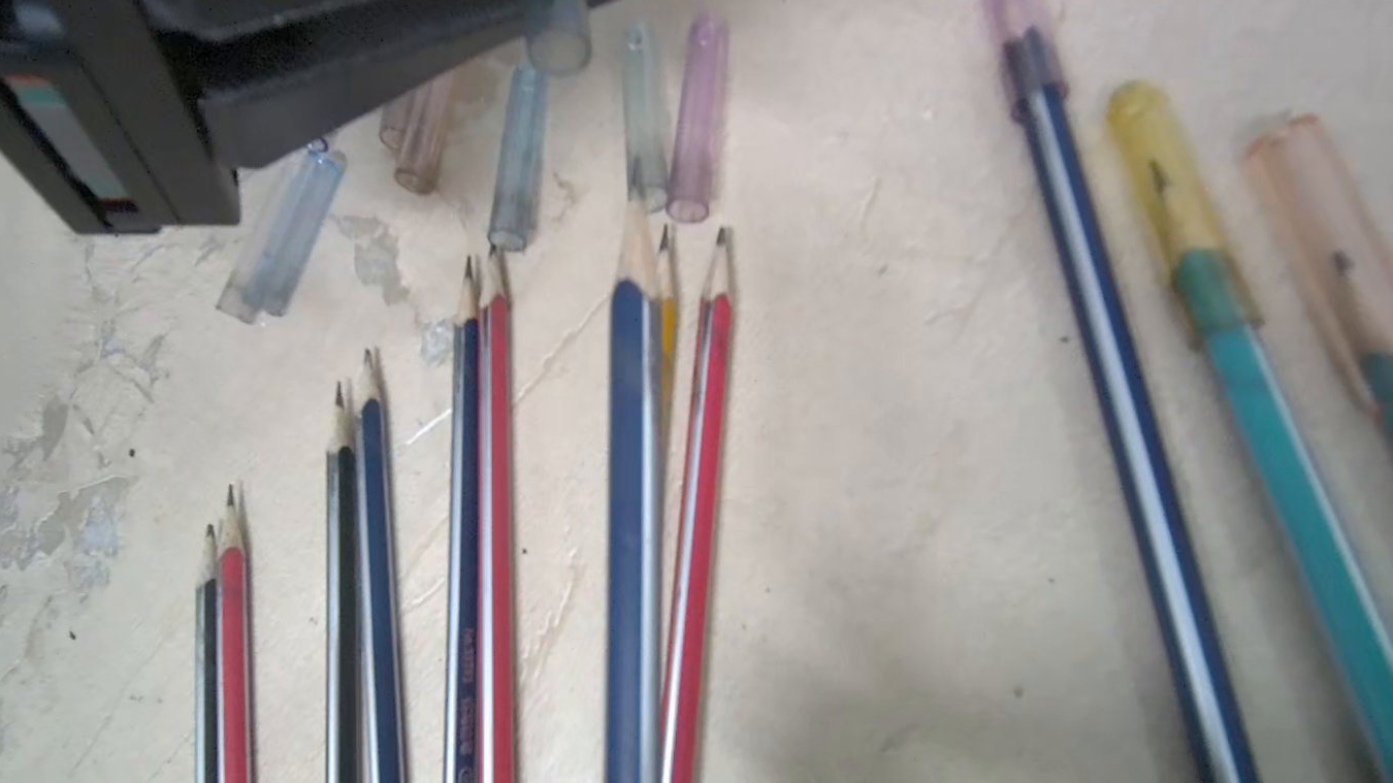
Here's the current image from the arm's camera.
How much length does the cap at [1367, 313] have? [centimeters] A ruler laid along the cap at [1367, 313] would read about 4.0 centimeters.
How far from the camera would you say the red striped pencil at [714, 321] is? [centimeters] The z-distance from the camera to the red striped pencil at [714, 321] is 14.8 centimeters.
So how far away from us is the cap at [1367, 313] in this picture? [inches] The cap at [1367, 313] has a depth from the camera of 4.3 inches.
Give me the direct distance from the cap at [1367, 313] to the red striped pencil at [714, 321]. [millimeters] Measured in 3D, the distance from the cap at [1367, 313] to the red striped pencil at [714, 321] is 106 millimeters.
